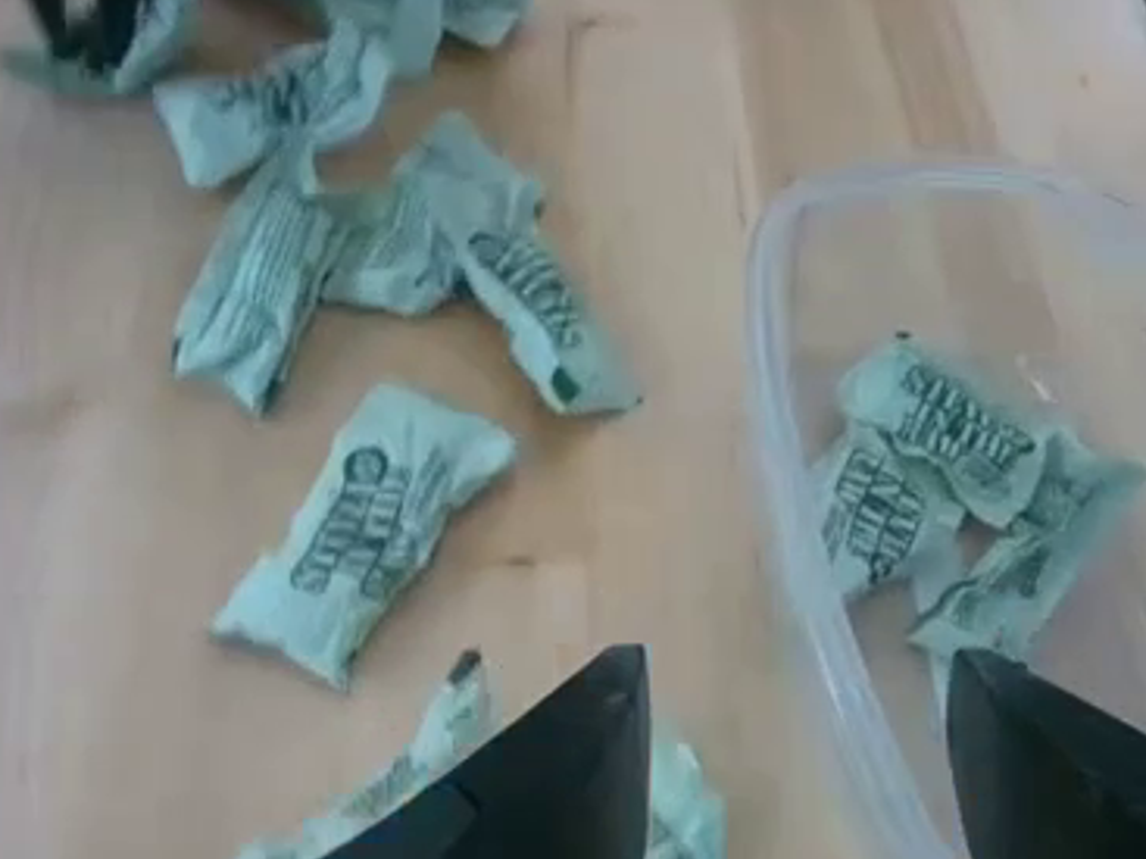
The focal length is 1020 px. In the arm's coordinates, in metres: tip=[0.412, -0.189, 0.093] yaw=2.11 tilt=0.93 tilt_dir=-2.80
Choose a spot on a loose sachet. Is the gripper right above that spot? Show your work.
Loose sachet: at (679, 826)
Spot straight below the gripper: (669, 846)
Error right in the picture ≈ 0.002 m
Error up in the picture ≈ 0.003 m
Picture right, in the arm's axes = (cos(yaw), sin(yaw)) = (cos(2.11), sin(2.11)) = (-0.513, 0.858)
Picture up, in the arm's axes = (-sin(yaw), cos(yaw)) = (-0.858, -0.513)
Move = error right × picture right + error up × picture up = 0.002 × (-0.513, 0.858) + 0.003 × (-0.858, -0.513) = (-0.004, 0.000) m
Target = tip + move = (0.412, -0.189) + (-0.004, 0.000) = (0.408, -0.189) m
Distance to move = √((-0.004)² + 0.000²) = 0.004 m
Lined up (within 0.02 m)? 0.004 < 0.02, so yes
